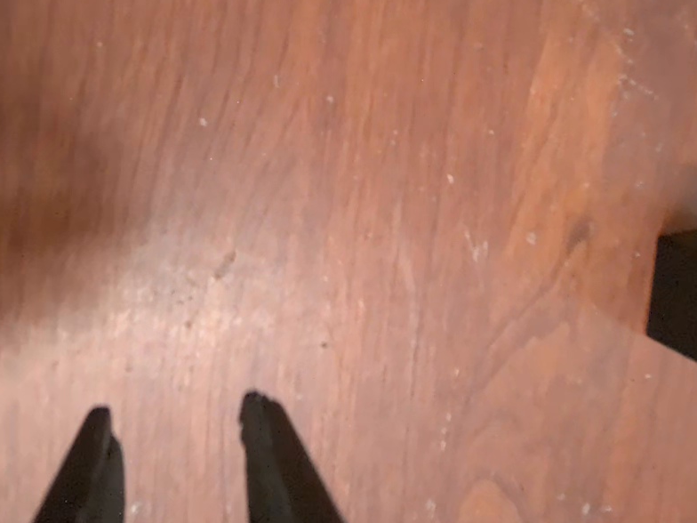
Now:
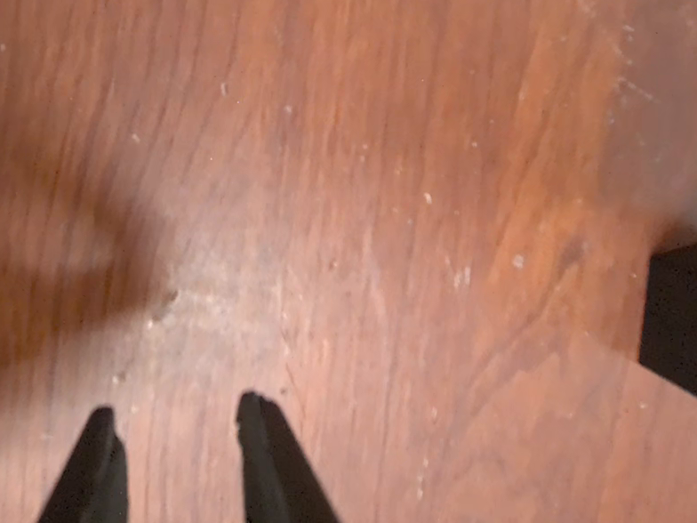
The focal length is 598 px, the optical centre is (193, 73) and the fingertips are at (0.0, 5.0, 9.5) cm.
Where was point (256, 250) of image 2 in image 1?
[302, 219]
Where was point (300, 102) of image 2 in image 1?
[340, 93]
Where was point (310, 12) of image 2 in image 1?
[349, 16]
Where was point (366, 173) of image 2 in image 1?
[396, 156]
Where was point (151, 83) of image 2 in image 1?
[217, 74]
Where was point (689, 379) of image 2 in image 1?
[692, 346]
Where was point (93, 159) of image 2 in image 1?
[169, 138]
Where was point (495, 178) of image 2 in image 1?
[510, 162]
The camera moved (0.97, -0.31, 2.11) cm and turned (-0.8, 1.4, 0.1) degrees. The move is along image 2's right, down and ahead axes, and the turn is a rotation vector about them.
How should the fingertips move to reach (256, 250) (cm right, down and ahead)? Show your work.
Match in image 1: (302, 219)
Lens distortion: small
With the camera's turn undone = (302, 219) rotated by (0.8, -1.4, -0.1) degrees = (287, 209)
Shift in y = 209 − 250 = -41 px
Pixels from centre = 209 − 73 = 136 px
Depth = (focal length × move down − pixels from centre × move ahead) ÷ shift = (598 × (-0.31) − 136 × 2.11) ÷ (-41) = (-185.38 − 286.96) ÷ (-41) = -472.34 ÷ (-41) = 11.5 cm
Right of the camera ≈ 1.2 cm
Down from the camera ≈ 3.2 cm
From the fingertips = (right, down, depth) − fingertips = (1.2, 3.2, 11.5) − (0.0, 5.0, 9.5) = (1.2, -1.8, 2.0) cm
Is that point where the fingertips would close? no
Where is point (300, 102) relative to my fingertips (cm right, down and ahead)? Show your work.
Match in image 1: (340, 93)
Lens distortion: small
With the camera's turn undone = (340, 93) rotated by (0.8, -1.4, -0.1) degrees = (325, 84)
Shift in x = 325 − 300 = 25 px
Pixels from centre = 325 − 193 = 132 px
Depth = (focal length × move right − pixels from centre × move ahead) ÷ shift = (598 × 0.97 − 132 × 2.11) ÷ 25 = (580.06 − 278.52) ÷ 25 = 301.54 ÷ 25 = 12.1 cm
Right of the camera = (x − centre x) × depth ÷ focal length = (300 − 193) × 12.1 ÷ 598 = 2.2 cm
Down from the camera = (y − centre y) × depth ÷ focal length = (102 − 73) × 12.1 ÷ 598 = 0.6 cm
From the fingertips = (right, down, depth) − fingertips = (2.2, 0.6, 12.1) − (0.0, 5.0, 9.5) = (2.2, -4.4, 2.6) cm
Is that point where the fingertips would close? no
